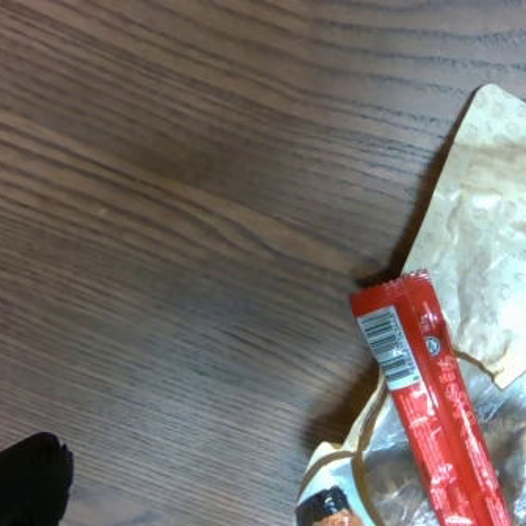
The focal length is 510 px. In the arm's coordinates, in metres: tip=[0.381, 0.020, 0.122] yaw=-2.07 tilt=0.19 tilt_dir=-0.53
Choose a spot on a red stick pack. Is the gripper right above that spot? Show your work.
Red stick pack: pixel (398, 312)
Spot straight below the gripper: (326, 284)
Error right in the image ~ 0.028 m
Error up in the image ~ -0.006 m
Image right, in the arm's axes = (cos(yaw), sin(yaw)) = (cos(-2.07), sin(-2.07)) = (-0.479, -0.878)
Image up, in the arm's axes = (-sin(yaw), cos(yaw)) = (0.878, -0.479)
Move = error right * image right + error up * image up = 0.028 * (-0.479, -0.878) + (-0.006) * (0.878, -0.479) = (-0.019, -0.022) m
Target = tip + move = (0.381, 0.020) + (-0.019, -0.022) = (0.362, -0.002) m
Distance to move = sqrt((-0.019)**2 + (-0.022)**2) = 0.029 m
Lined up (within 0.02 m)? 0.029 >= 0.02, so no
